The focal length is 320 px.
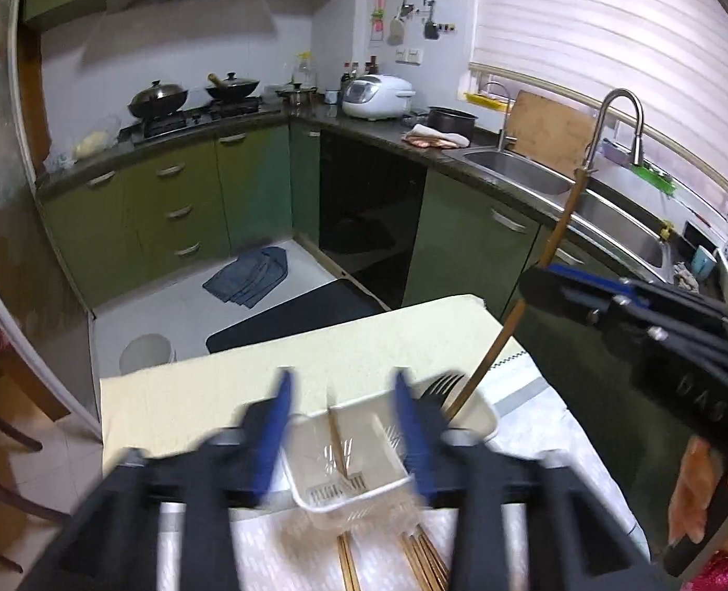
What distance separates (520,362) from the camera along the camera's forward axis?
0.442m

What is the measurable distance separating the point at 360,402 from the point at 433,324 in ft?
0.999

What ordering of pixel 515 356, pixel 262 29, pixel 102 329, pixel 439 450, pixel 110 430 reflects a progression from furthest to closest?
1. pixel 262 29
2. pixel 102 329
3. pixel 515 356
4. pixel 110 430
5. pixel 439 450

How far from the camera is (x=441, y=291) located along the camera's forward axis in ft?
3.748

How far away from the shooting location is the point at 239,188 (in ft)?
4.921

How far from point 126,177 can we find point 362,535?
151.5 cm

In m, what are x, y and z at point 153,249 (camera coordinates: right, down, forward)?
(-1.056, -0.235, 1.354)

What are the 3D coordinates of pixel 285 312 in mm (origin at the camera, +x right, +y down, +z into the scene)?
(-370, 82, 1485)

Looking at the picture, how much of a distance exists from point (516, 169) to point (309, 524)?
1.110 meters

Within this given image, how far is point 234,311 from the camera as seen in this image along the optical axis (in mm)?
1466

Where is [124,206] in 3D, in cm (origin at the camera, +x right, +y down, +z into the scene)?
(-108.1, -41.3, 112.1)

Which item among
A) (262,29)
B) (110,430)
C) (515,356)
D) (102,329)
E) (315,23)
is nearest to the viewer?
(110,430)

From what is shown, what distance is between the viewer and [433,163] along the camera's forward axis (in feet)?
3.029

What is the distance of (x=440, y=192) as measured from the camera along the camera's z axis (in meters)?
0.960

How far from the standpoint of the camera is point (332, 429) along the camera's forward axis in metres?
0.205

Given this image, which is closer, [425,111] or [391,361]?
[391,361]

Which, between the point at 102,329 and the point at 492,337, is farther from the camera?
the point at 102,329

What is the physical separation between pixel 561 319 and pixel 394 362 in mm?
621

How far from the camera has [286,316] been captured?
1473 millimetres

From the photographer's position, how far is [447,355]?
445 mm

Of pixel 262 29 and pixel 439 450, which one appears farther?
pixel 262 29

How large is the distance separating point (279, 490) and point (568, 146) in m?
1.383

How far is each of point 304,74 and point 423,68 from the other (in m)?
0.889
